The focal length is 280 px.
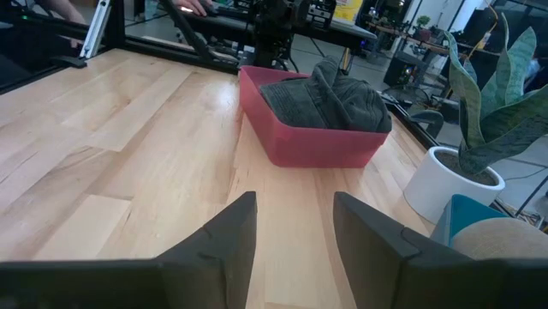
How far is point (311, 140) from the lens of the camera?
0.376m

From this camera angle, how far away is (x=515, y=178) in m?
2.725

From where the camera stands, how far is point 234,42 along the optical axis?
102.1cm

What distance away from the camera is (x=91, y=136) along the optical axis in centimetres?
35.4

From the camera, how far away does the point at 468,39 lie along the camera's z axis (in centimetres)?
410.1

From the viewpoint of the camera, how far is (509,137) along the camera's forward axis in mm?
295

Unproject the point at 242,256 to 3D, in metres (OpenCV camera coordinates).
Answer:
(-0.007, 0.026, 0.072)

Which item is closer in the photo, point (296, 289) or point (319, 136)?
point (296, 289)

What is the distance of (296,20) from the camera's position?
0.473 metres

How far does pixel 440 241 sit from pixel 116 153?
367 mm

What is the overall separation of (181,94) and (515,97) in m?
0.498

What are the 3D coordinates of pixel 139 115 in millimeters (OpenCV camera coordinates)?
(-203, -62, 427)

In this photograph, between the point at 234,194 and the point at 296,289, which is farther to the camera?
the point at 234,194

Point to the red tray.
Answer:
(318, 148)

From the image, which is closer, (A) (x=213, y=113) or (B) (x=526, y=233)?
(B) (x=526, y=233)

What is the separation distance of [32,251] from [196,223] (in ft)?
0.421

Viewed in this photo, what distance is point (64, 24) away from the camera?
667 mm

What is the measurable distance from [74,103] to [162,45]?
0.364m
